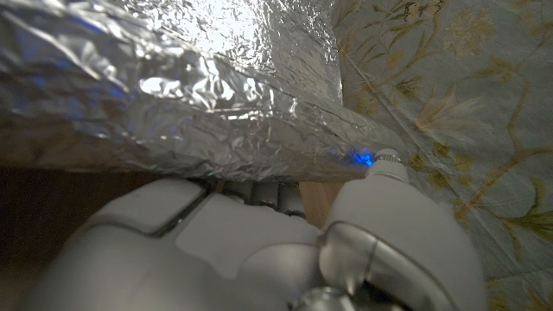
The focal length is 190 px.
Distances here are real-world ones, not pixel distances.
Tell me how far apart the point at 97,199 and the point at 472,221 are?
485 millimetres

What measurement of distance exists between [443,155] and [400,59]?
23.6cm

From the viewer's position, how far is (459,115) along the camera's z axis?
0.357 metres

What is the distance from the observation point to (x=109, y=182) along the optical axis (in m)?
0.131

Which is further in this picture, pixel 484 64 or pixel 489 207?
pixel 484 64

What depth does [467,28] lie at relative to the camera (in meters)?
0.369

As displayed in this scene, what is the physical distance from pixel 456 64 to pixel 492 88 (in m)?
0.076

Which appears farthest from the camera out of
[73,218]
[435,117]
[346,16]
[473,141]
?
[346,16]

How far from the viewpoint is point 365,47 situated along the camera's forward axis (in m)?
0.547

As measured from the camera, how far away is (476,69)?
34.9 centimetres

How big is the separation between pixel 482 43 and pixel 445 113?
0.408ft

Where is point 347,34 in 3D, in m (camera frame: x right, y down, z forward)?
(0.216, -0.375, 0.613)

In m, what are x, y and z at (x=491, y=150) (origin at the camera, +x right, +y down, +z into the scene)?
(0.352, -0.018, 0.320)

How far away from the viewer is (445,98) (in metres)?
0.377

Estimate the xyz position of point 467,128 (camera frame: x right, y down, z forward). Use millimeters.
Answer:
(337, -56, 346)

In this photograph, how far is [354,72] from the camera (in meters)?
0.563

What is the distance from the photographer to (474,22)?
1.191 feet

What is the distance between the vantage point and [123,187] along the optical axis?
13.6 cm

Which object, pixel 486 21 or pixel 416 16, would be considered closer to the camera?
pixel 486 21

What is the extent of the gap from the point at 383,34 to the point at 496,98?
0.295 m

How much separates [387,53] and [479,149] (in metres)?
0.292

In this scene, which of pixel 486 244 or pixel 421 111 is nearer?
pixel 486 244

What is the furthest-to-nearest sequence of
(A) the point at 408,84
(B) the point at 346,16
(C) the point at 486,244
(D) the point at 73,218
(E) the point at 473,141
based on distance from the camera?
(B) the point at 346,16
(A) the point at 408,84
(E) the point at 473,141
(C) the point at 486,244
(D) the point at 73,218
